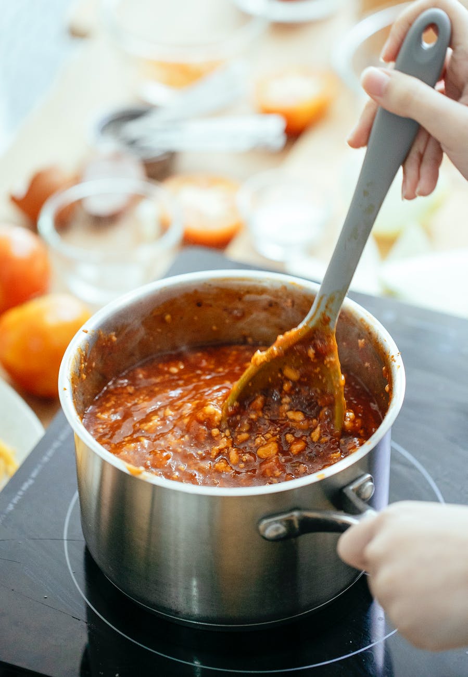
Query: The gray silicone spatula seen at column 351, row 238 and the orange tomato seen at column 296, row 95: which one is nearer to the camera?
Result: Looking at the gray silicone spatula seen at column 351, row 238 and the orange tomato seen at column 296, row 95, the camera sits closer to the gray silicone spatula.
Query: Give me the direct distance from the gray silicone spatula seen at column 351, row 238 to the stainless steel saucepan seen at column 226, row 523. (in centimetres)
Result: A straight line from the gray silicone spatula seen at column 351, row 238 to the stainless steel saucepan seen at column 226, row 523 would be 16.0 centimetres long.
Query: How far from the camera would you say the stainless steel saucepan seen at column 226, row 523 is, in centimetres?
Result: The camera's distance to the stainless steel saucepan seen at column 226, row 523 comes out to 50.4 centimetres.
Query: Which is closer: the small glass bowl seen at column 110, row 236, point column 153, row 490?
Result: For the small glass bowl seen at column 110, row 236 versus point column 153, row 490, closer to the camera is point column 153, row 490.
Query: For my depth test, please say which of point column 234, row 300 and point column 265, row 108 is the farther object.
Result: Of point column 234, row 300 and point column 265, row 108, the one farther from the camera is point column 265, row 108.
